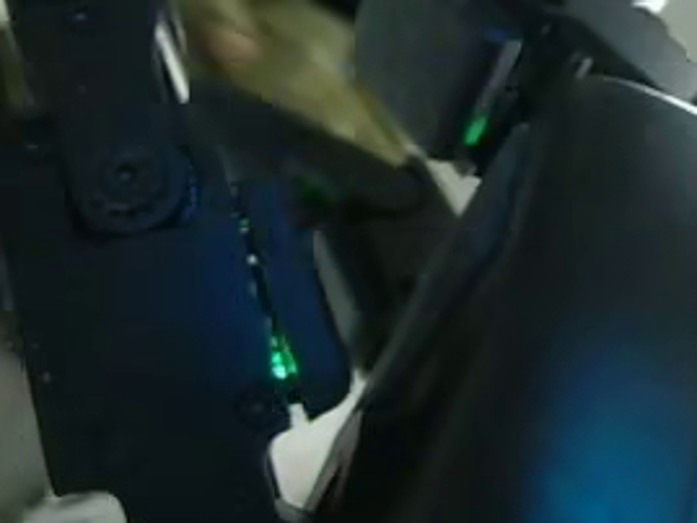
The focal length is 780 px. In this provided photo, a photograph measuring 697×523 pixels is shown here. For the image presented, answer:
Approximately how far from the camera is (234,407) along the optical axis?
7.5 cm

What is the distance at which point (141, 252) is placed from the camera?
3.09 inches

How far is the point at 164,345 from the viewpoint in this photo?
0.250 ft

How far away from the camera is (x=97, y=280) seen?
0.254 ft

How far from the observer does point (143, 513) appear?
72 mm
